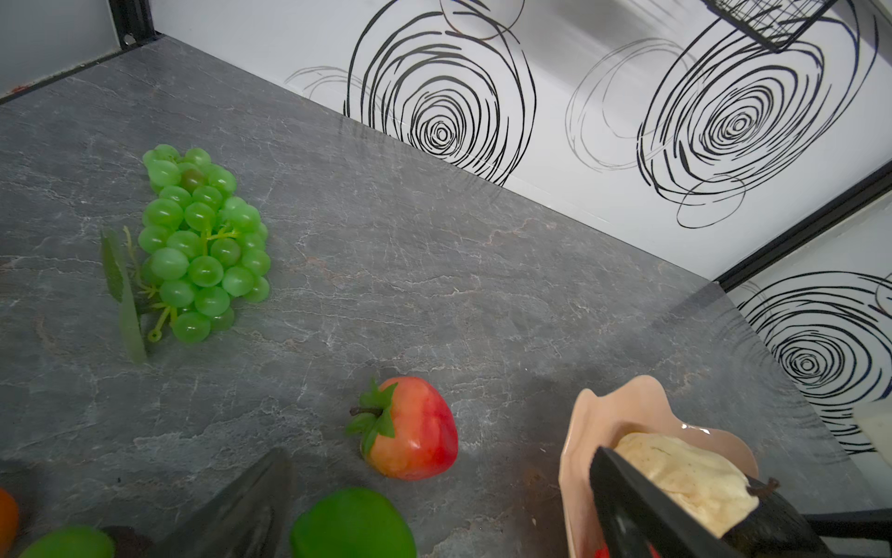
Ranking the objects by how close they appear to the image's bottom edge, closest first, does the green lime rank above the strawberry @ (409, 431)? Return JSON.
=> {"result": "yes"}
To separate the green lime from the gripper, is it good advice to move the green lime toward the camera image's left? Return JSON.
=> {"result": "yes"}
